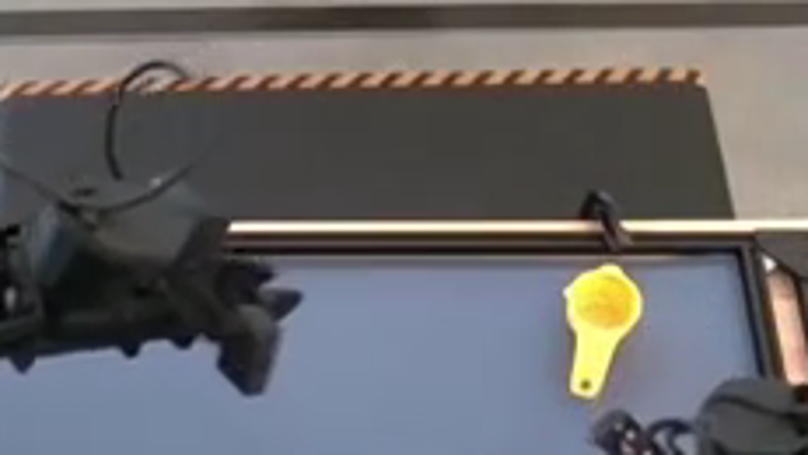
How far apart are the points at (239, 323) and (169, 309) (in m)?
0.056
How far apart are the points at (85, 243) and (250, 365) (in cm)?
14.4
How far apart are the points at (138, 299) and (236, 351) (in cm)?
7.4
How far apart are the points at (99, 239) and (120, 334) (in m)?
0.104
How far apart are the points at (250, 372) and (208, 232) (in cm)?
9.8
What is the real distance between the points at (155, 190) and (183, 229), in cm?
4.4
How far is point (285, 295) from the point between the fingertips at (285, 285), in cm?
3.1
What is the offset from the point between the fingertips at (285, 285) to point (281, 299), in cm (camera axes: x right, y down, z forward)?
-0.2, 1.3, -3.0
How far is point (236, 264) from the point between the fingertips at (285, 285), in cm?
4.2
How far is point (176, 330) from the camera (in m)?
0.772
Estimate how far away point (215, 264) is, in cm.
82.5
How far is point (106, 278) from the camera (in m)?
0.670
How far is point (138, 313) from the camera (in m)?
0.743
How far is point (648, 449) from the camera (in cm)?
81.0
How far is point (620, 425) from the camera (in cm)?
80.2
